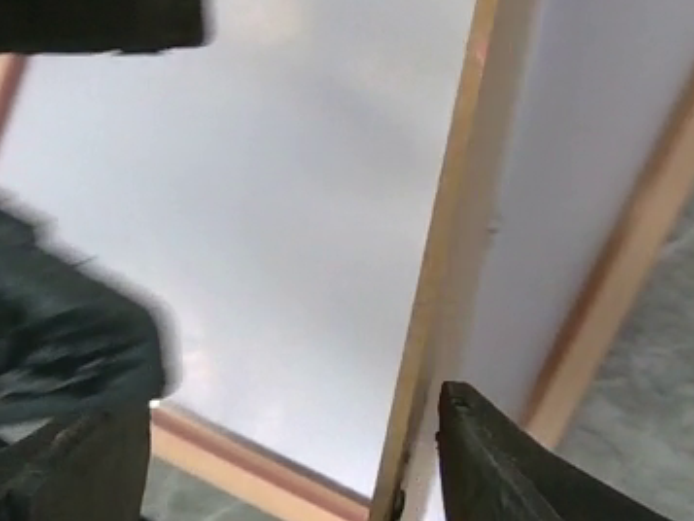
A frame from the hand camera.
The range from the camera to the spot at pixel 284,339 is 43.2cm.
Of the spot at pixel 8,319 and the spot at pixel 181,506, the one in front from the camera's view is the spot at pixel 8,319.
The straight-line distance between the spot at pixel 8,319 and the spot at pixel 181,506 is 39.7cm.
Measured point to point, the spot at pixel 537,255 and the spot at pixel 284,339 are 13.3cm apart.
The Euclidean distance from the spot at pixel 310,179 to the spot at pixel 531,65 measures 11.9cm.
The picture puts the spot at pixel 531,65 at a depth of 40.2cm.
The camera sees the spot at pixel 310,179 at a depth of 42.2cm.
